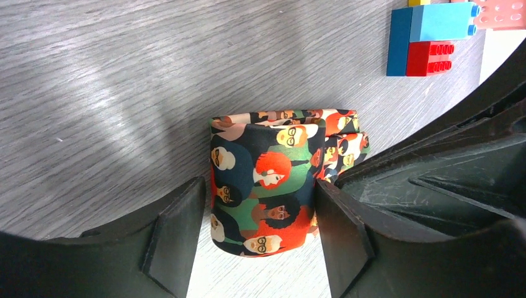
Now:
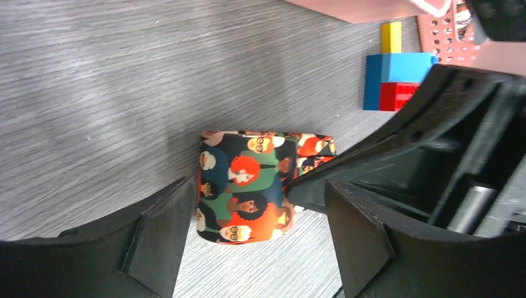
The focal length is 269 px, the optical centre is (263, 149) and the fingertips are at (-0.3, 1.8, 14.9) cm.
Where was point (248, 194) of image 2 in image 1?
[278, 198]
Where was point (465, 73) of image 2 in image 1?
out of view
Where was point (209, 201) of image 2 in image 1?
[230, 208]
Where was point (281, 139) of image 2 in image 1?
[314, 127]
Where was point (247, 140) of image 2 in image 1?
[276, 132]
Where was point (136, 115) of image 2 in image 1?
[121, 103]
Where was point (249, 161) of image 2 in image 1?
[279, 158]
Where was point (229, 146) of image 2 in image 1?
[253, 141]
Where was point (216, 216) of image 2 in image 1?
[239, 226]
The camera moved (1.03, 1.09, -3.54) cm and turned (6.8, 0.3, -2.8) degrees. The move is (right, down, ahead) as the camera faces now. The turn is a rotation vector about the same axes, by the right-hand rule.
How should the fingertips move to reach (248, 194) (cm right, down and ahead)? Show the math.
Match in image 1: (278, 198)
Lens distortion: small
Without the rotation = (278, 198) rotated by (-6.8, -0.3, 2.8) degrees = (274, 233)
Parallax in y = 233 - 194 = 39 px
Pixels from centre = 233 - 149 = 84 px
Depth = (focal length × move down - pixels from centre × move ahead) / parallax = (269 × 1.09 - 84 × (-3.54)) / 39 = (293.21 - (-297.36)) / 39 = 590.57 / 39 = 15.1 cm
Right of the camera = (x - centre x) × depth / focal length = (248 - 263) × 15.1 / 269 = -0.8 cm
Down from the camera = (y - centre y) × depth / focal length = (194 - 149) × 15.1 / 269 = 2.5 cm
Offset = (right, down, depth) - fingertips = (-0.8, 2.5, 15.1) - (-0.3, 1.8, 14.9) = (-0.5, 0.7, 0.2) cm
Between the fingers? yes
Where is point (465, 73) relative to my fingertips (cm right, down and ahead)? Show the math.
Match in image 1: out of view, so can't triangulate
Depth ≈ 13.3 cm
Right of the camera ≈ 10.2 cm
Down from the camera ≈ -3.8 cm
Offset = (right, down, depth) - fingertips = (10.2, -3.8, 13.3) - (-0.3, 1.8, 14.9) = (10.5, -5.6, -1.6) cm
Between the fingers? no
